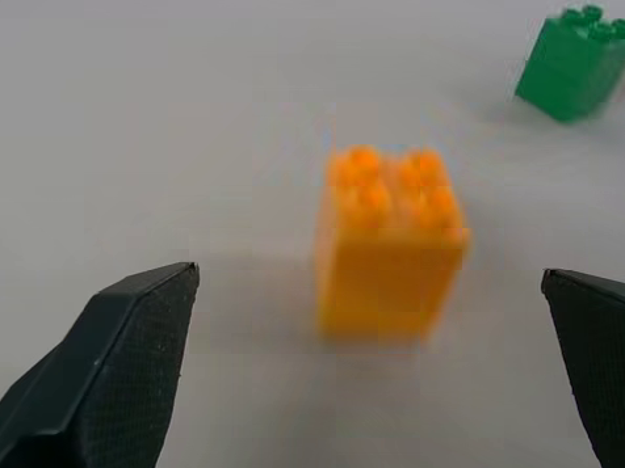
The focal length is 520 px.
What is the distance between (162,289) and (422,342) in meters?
0.079

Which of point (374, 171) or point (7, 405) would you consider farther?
point (374, 171)

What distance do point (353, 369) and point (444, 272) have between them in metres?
0.033

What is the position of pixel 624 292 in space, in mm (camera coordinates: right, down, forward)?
(49, 9, 78)

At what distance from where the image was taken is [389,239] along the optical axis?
11.7 cm

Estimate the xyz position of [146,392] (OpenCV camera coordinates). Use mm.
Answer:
(-23, 22, 73)

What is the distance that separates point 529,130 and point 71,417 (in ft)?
0.714

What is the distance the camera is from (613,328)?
0.076 meters

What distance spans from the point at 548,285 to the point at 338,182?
53mm

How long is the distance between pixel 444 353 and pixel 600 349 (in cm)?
5.6

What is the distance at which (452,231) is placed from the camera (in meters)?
0.118

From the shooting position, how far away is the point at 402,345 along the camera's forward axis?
0.447 ft

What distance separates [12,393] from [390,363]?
0.089 metres

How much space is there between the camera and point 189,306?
0.320 ft

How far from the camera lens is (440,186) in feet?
0.419

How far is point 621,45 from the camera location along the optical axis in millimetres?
217

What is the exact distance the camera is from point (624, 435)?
0.070m

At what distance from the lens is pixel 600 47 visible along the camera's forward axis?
21.4 cm

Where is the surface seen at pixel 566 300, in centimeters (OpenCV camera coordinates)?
(4.6, 1.2, 9.2)
